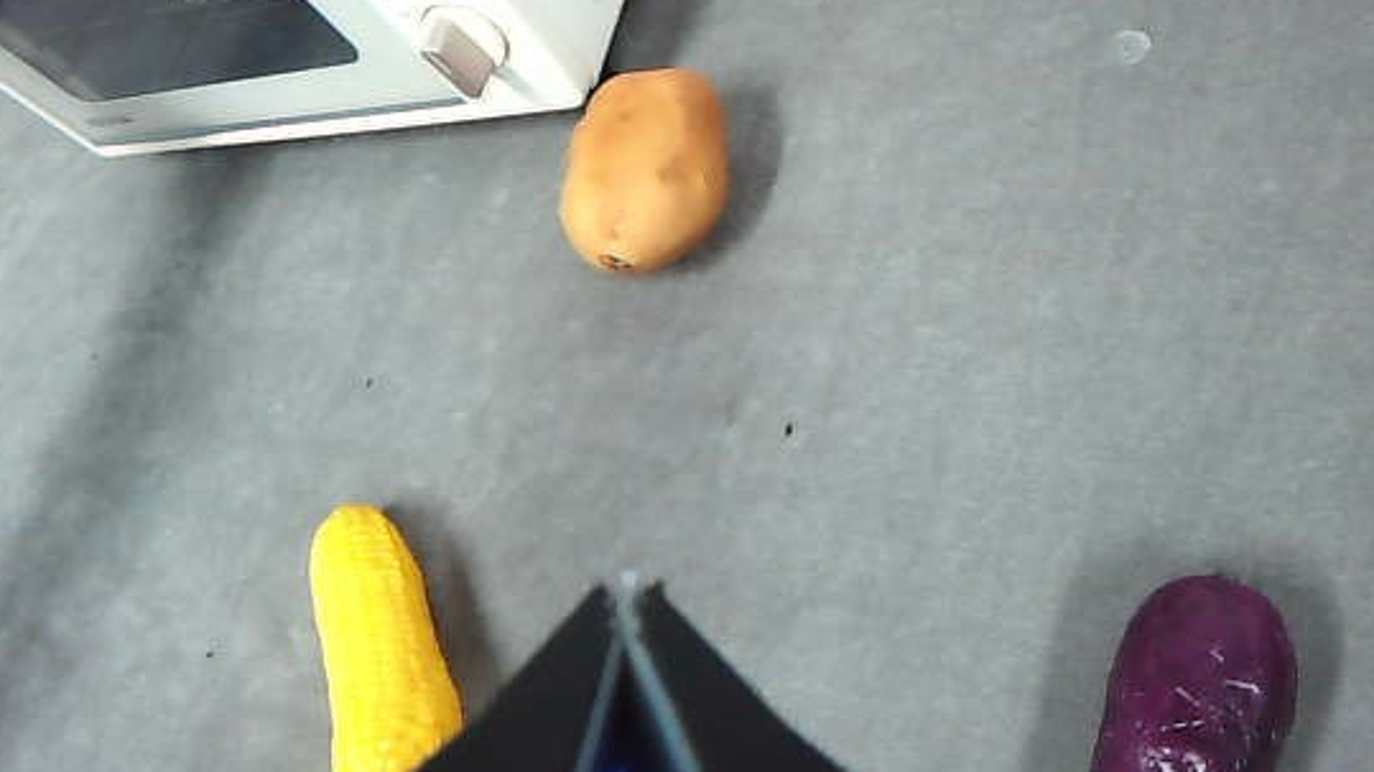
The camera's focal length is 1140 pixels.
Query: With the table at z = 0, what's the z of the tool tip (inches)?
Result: 9.3 inches
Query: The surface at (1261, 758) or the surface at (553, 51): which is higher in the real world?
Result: the surface at (553, 51)
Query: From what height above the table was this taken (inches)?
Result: 13.8 inches
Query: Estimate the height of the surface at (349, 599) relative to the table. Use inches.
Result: 1.4 inches
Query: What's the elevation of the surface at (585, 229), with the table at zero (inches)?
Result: 1.8 inches
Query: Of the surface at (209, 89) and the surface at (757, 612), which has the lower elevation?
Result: the surface at (757, 612)
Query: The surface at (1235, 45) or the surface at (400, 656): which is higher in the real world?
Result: the surface at (400, 656)
